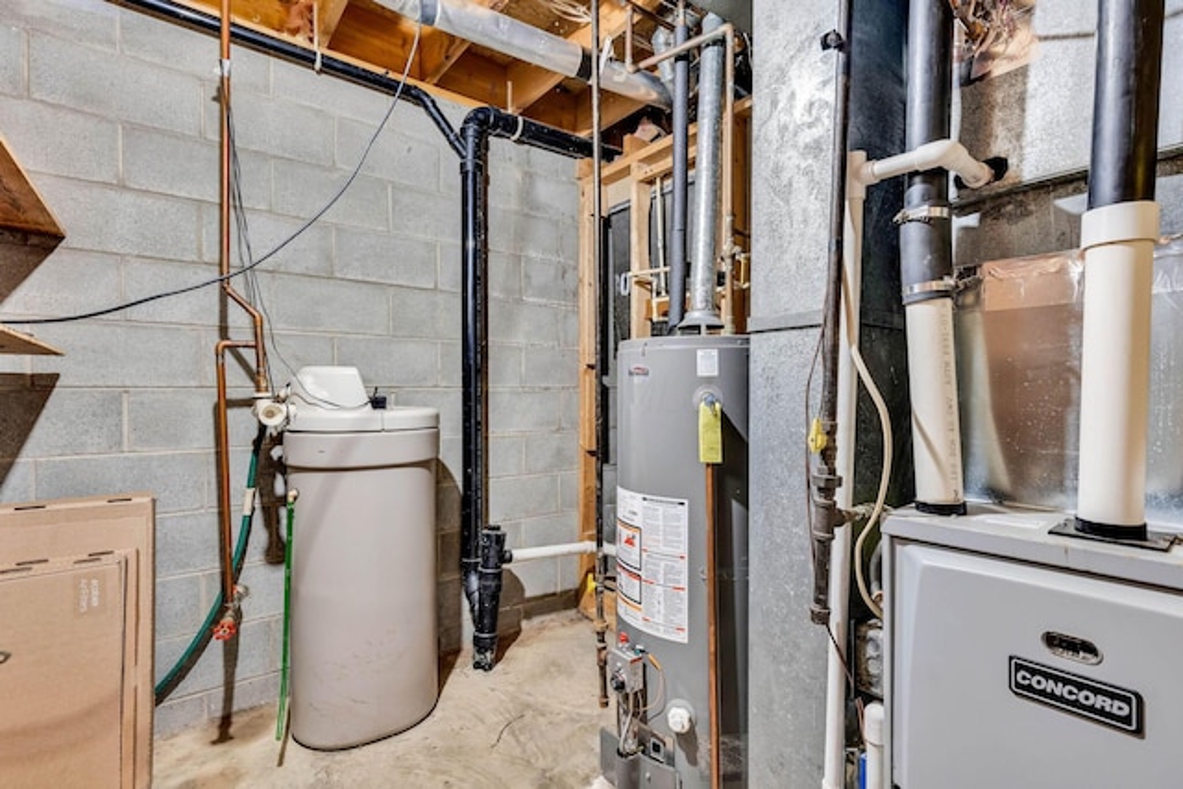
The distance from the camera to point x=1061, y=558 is 93.4 cm.
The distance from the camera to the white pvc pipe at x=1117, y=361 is 94.0 cm.
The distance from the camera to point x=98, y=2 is 176.3 cm.
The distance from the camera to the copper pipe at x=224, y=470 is 188.1 cm.
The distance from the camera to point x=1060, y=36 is 118.8 cm.
